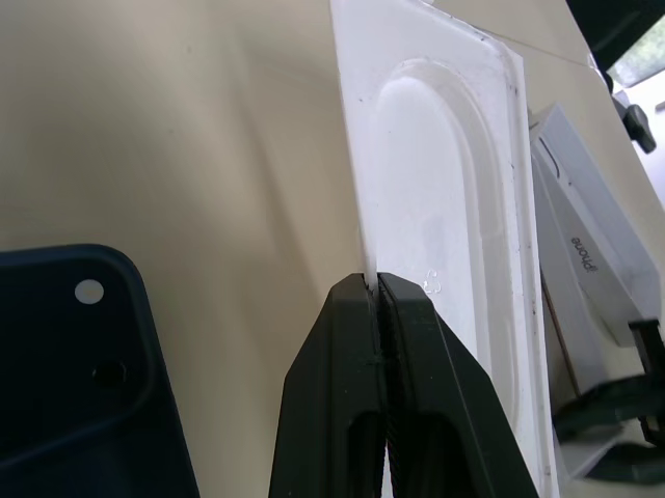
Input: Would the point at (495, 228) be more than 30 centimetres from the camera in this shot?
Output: No.
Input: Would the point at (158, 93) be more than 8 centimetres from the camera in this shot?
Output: Yes.
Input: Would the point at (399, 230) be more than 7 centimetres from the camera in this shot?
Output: Yes.
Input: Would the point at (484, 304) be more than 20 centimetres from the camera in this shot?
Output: No.
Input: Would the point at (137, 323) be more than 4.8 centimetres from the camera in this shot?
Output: Yes.
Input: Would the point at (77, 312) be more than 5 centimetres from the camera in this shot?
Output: Yes.
